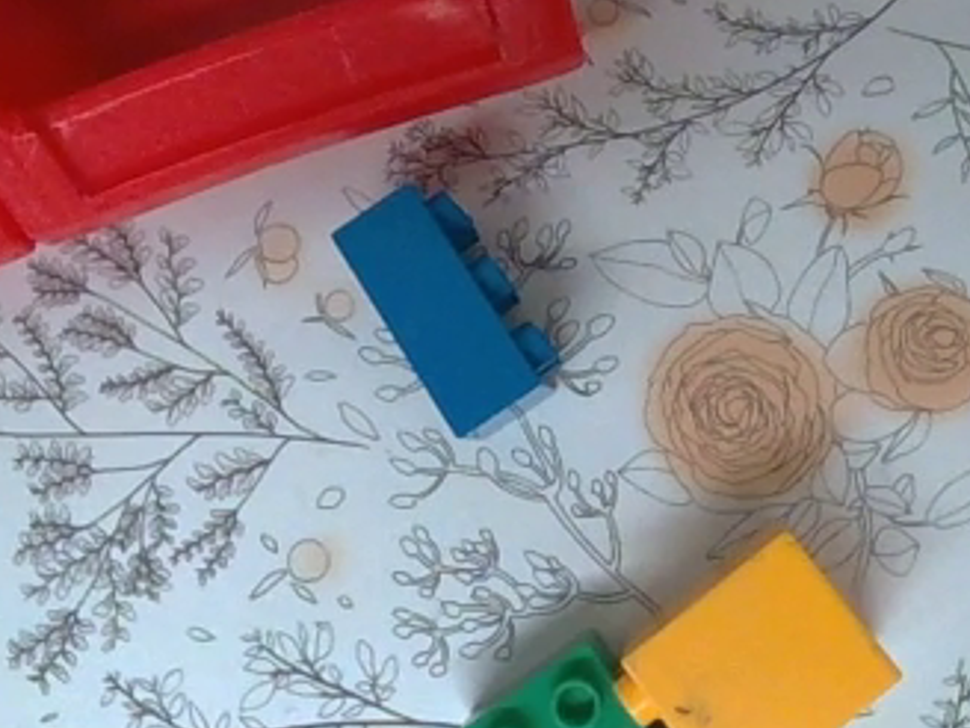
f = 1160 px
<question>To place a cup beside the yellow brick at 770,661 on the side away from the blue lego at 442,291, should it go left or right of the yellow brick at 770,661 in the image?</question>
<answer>Right.</answer>
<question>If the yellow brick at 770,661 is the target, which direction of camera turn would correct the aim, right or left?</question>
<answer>Right.</answer>
